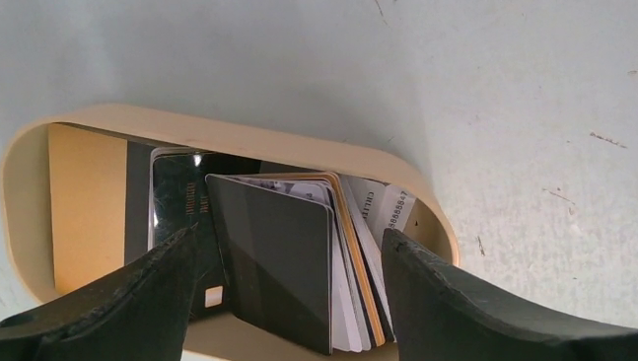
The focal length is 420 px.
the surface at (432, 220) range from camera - 174 millimetres
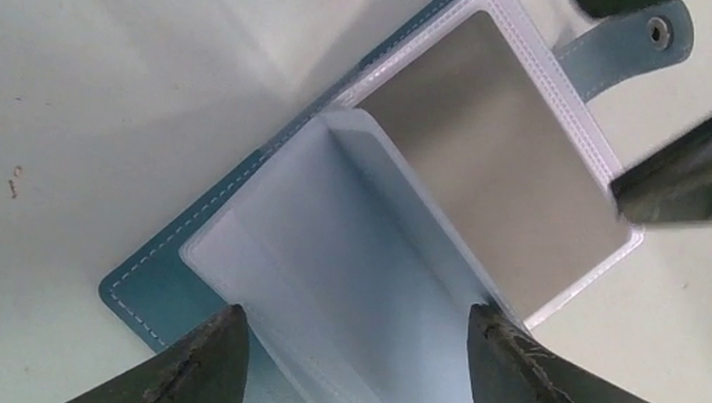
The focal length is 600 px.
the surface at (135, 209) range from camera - 164 millimetres
